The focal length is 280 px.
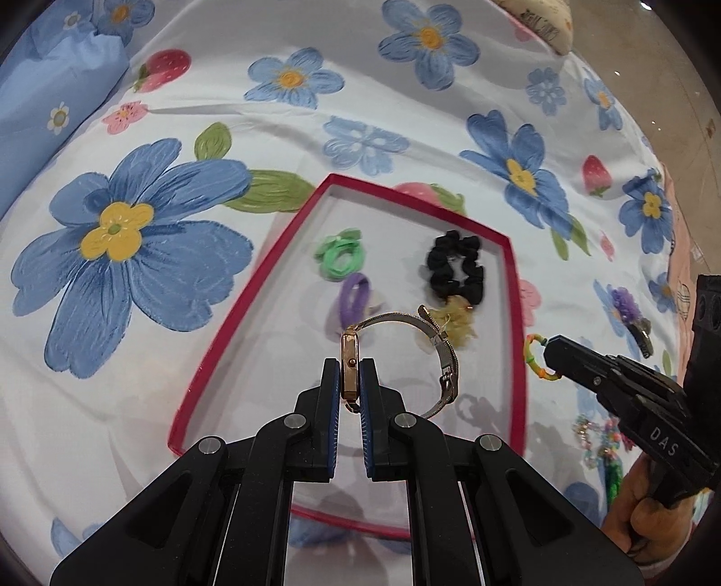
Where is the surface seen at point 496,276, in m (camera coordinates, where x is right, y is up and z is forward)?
(0.160, 0.022, 0.267)

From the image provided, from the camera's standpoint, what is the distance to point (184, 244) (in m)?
0.201

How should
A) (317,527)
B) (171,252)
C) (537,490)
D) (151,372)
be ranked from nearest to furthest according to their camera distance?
(537,490) < (317,527) < (151,372) < (171,252)

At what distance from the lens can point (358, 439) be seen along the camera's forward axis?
0.521ft

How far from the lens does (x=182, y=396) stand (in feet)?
0.480

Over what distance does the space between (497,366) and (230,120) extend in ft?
1.344

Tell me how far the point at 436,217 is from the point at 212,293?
0.234 m

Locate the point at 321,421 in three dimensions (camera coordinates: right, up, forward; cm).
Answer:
(-0.8, -3.9, 8.1)

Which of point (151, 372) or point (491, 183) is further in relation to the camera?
point (491, 183)

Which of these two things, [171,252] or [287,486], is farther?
[171,252]

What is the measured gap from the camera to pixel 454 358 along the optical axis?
13.1 cm

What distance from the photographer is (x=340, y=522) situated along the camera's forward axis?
0.111m

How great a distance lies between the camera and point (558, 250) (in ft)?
1.092

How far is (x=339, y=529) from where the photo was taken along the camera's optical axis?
0.120m

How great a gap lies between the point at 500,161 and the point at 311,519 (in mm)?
547

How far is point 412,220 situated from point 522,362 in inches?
7.28

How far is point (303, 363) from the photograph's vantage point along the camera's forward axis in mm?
183

